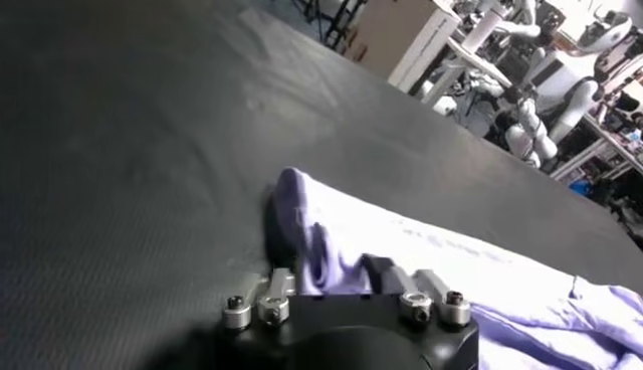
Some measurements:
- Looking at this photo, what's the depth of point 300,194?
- Approx. 255 mm.
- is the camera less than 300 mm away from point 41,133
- Yes.
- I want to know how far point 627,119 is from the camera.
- Approx. 4020 mm.
